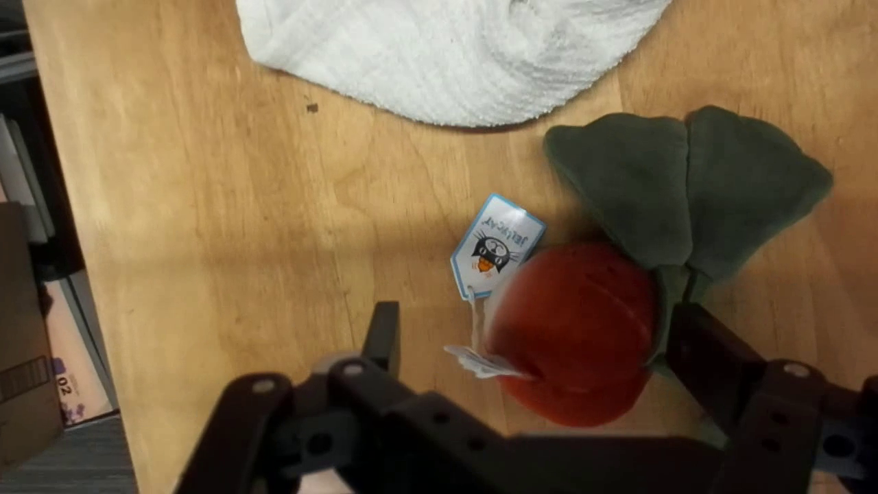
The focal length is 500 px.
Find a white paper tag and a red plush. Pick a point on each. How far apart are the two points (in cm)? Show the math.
White paper tag: at (504, 232), depth ≈ 24.9 cm
Red plush: at (571, 311), depth ≈ 18.7 cm
Offset in the image plane ≈ 3.6 cm
Depth offset = 24.9 − 18.7 = 6.2 cm
Distance = √(offset in the image plane² + depth offset²) = √(3.6² + 6.2²) = 7.2 cm
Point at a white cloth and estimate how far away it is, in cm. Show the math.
Location: (458, 62)
Edge pixels: (261, 63), (617, 63)
Size in the image = 617 − 261 = 356 px
Actual size ≈ 16.6 cm
Distance from the camera = focal length × actual size ÷ size in the image = 500 × 16.6 ÷ 356 = 23.3 cm
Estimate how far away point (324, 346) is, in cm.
27.6
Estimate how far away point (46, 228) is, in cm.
69.4
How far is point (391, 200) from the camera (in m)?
0.259
